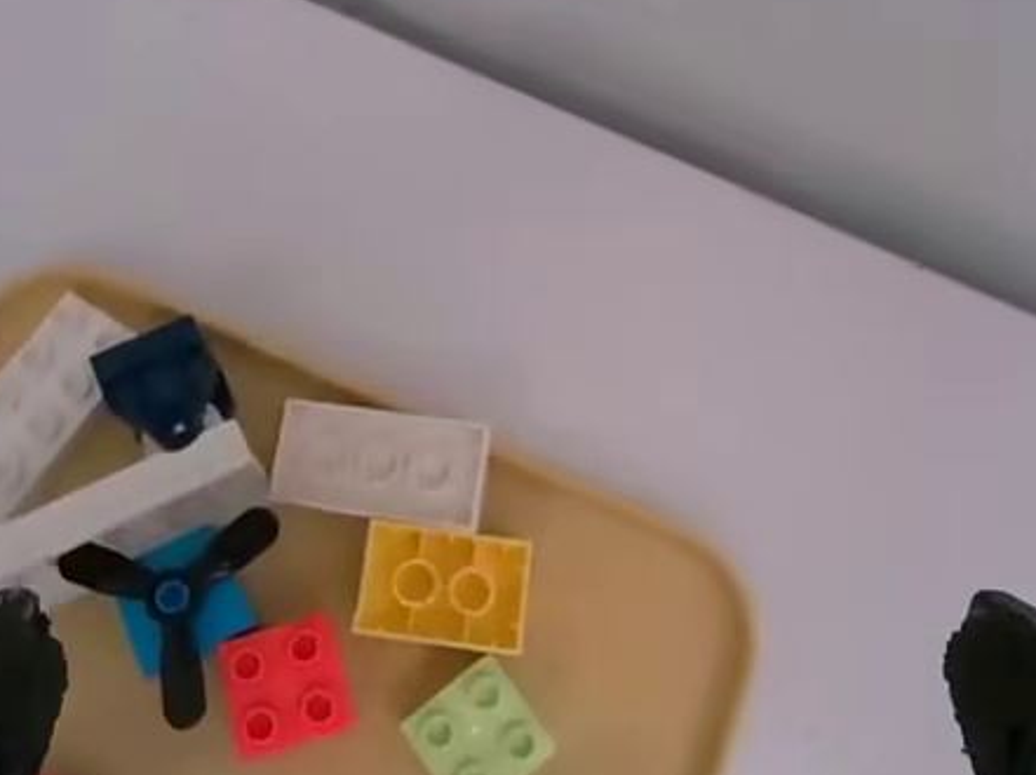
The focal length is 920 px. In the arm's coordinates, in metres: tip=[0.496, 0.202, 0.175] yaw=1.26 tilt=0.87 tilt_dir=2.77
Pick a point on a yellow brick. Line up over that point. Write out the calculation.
Yellow brick: at (447, 585)
Spot straight below the gripper: (452, 687)
Error right in the picture ≈ -0.001 m
Error up in the picture ≈ 0.027 m
Picture right, in the arm's axes = (cos(yaw), sin(yaw)) = (cos(1.26), sin(1.26)) = (0.306, 0.952)
Picture up, in the arm's axes = (-sin(yaw), cos(yaw)) = (-0.952, 0.306)
Move = error right × picture right + error up × picture up = -0.001 × (0.306, 0.952) + 0.027 × (-0.952, 0.306) = (-0.026, 0.007) m
Target = tip + move = (0.496, 0.202) + (-0.026, 0.007) = (0.470, 0.209) m
Distance to move = √((-0.026)² + 0.007²) = 0.027 m
Lined up before the move (within 0.02 m)? 0.027 ≥ 0.02, so no
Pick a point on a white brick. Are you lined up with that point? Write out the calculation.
White brick: at (384, 463)
Spot straight below the gripper: (452, 687)
Error right in the picture ≈ -0.022 m
Error up in the picture ≈ 0.064 m
Picture right, in the arm's axes = (cos(yaw), sin(yaw)) = (cos(1.26), sin(1.26)) = (0.306, 0.952)
Picture up, in the arm's axes = (-sin(yaw), cos(yaw)) = (-0.952, 0.306)
Move = error right × picture right + error up × picture up = -0.022 × (0.306, 0.952) + 0.064 × (-0.952, 0.306) = (-0.068, -0.001) m
Target = tip + move = (0.496, 0.202) + (-0.068, -0.001) = (0.428, 0.201) m
Distance to move = √((-0.068)² + (-0.001)²) = 0.068 m
Lined up (within 0.02 m)? 0.068 ≥ 0.02, so no
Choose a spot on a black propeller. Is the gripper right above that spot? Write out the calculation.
Black propeller: at (177, 585)
Spot straight below the gripper: (452, 687)
Error right in the picture ≈ -0.078 m
Error up in the picture ≈ 0.026 m
Picture right, in the arm's axes = (cos(yaw), sin(yaw)) = (cos(1.26), sin(1.26)) = (0.306, 0.952)
Picture up, in the arm's axes = (-sin(yaw), cos(yaw)) = (-0.952, 0.306)
Move = error right × picture right + error up × picture up = -0.078 × (0.306, 0.952) + 0.026 × (-0.952, 0.306) = (-0.049, -0.066) m
Target = tip + move = (0.496, 0.202) + (-0.049, -0.066) = (0.447, 0.136) m
Distance to move = √((-0.049)² + (-0.066)²) = 0.082 m
Lined up (within 0.02 m)? 0.082 ≥ 0.02, so no
